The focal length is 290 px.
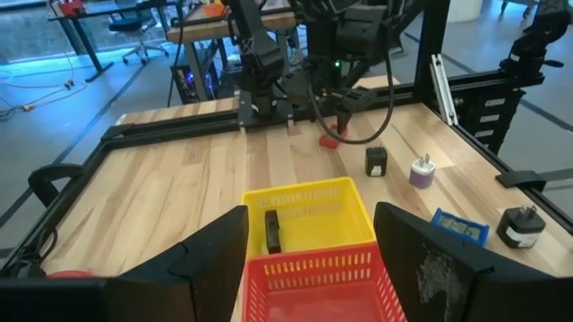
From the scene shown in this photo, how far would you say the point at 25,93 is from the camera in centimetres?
364.1

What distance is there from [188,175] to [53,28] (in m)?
5.055

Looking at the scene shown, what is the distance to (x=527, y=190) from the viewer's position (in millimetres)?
418

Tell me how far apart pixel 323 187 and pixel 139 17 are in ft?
15.425

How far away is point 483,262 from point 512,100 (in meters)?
0.800

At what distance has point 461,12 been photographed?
3570 mm

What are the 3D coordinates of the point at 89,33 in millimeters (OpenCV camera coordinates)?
(-2865, -1882, 4140)

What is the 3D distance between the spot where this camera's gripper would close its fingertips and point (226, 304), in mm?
45

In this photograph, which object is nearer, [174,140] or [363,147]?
[363,147]

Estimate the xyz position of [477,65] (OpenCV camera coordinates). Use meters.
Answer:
(1.735, -0.898, 2.629)

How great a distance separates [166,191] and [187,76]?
2.029 metres

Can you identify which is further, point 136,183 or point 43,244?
point 136,183

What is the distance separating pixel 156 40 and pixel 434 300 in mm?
5112

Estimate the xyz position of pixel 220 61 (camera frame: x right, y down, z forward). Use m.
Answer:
(-0.677, -1.026, 2.894)

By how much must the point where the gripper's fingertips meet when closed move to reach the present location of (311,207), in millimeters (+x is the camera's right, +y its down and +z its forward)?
(22, 43, 306)

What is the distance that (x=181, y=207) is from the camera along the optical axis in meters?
0.476

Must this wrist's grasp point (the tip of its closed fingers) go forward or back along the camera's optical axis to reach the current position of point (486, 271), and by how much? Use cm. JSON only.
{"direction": "back", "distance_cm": 5.1}

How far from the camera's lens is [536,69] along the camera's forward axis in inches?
25.53

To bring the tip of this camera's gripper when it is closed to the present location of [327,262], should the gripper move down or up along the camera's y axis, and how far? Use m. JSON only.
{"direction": "down", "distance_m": 0.089}

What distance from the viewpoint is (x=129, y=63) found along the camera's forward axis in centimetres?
433.6

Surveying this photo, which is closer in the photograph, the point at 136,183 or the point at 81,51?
the point at 136,183

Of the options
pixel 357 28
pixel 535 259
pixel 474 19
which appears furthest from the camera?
pixel 474 19

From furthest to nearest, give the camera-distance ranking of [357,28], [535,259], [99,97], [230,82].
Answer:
[99,97] → [230,82] → [357,28] → [535,259]

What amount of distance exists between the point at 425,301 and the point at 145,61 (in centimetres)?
500.3

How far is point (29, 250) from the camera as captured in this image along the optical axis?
40.6 centimetres

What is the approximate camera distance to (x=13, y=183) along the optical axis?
2.101 m

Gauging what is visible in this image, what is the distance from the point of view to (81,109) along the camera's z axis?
3092 mm
